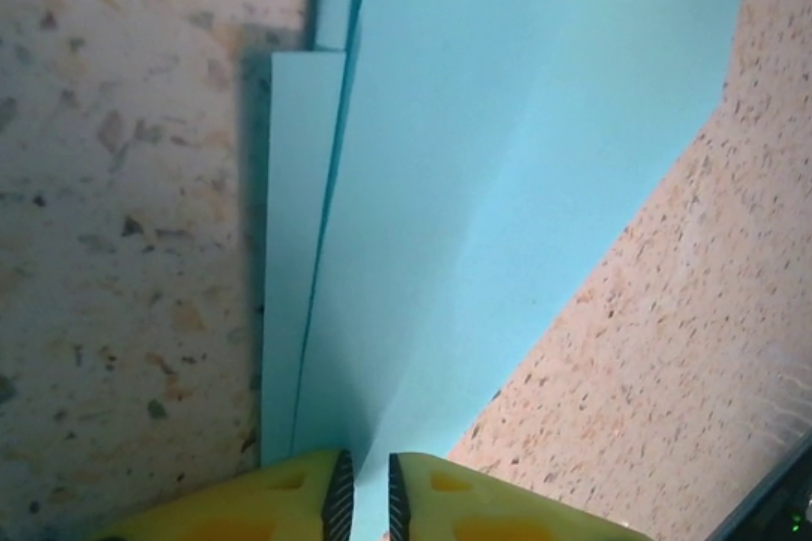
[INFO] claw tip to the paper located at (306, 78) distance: 6.2cm
